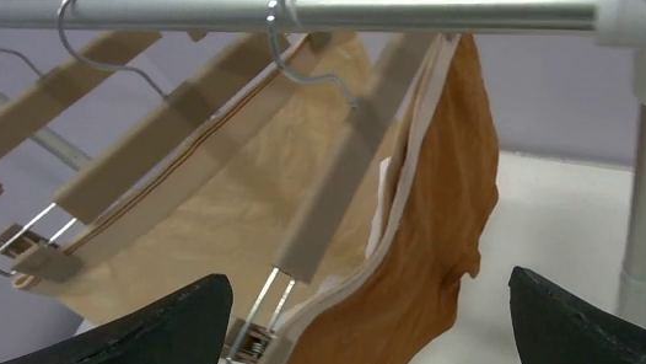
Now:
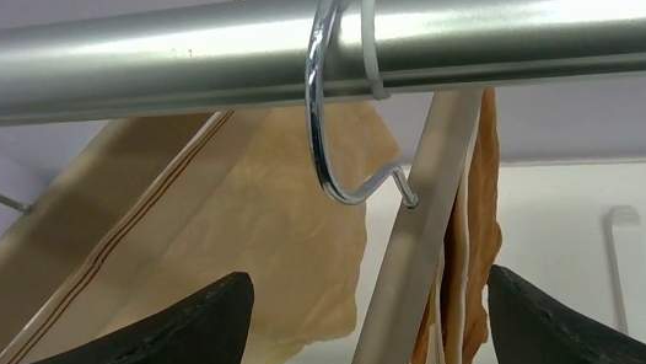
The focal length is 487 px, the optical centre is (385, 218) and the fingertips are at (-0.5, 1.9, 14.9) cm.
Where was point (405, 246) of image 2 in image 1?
[346, 131]
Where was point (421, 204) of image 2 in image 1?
[361, 109]
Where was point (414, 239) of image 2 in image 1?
[354, 127]
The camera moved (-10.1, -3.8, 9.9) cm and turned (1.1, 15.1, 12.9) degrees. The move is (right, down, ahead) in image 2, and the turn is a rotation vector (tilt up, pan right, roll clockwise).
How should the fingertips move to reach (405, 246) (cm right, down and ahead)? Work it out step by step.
In image 1: (346, 131)
Lens distortion: small
Without the rotation = (346, 131) rotated by (-1.1, -15.1, -12.9) degrees = (193, 162)
Shift in x = 193 - 405 = -212 px
Pixels from centre = 193 - 385 = -192 px
Depth = (focal length * move right - pixels from centre * move ahead) / shift = (487 * (-10.1) - (-192) * 9.9) / (-212) = (-4918.7 - (-1900.8)) / (-212) = -3017.9 / (-212) = 14.2 cm
Right of the camera = (x - centre x) * depth / focal length = (405 - 385) * 14.2 / 487 = 0.6 cm
Down from the camera = (y - centre y) * depth / focal length = (246 - 218) * 14.2 / 487 = 0.8 cm
From the fingertips = (right, down, depth) - fingertips = (0.6, 0.8, 14.2) - (-0.5, 1.9, 14.9) = (1.1, -1.1, -0.7) cm
Between the fingers? maybe
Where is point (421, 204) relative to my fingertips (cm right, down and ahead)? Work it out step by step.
In image 1: (361, 109)
Lens distortion: small
Without the rotation = (361, 109) rotated by (-1.1, -15.1, -12.9) degrees = (204, 136)
Shift in x = 204 - 421 = -217 px
Pixels from centre = 204 - 385 = -181 px
Depth = (focal length * move right - pixels from centre * move ahead) / shift = (487 * (-10.1) - (-181) * 9.9) / (-217) = (-4918.7 - (-1791.9)) / (-217) = -3126.8 / (-217) = 14.4 cm
Right of the camera = (x - centre x) * depth / focal length = (421 - 385) * 14.4 / 487 = 1.1 cm
Down from the camera = (y - centre y) * depth / focal length = (204 - 218) * 14.4 / 487 = -0.4 cm
From the fingertips = (right, down, depth) - fingertips = (1.1, -0.4, 14.4) - (-0.5, 1.9, 14.9) = (1.6, -2.3, -0.5) cm
Between the fingers? no
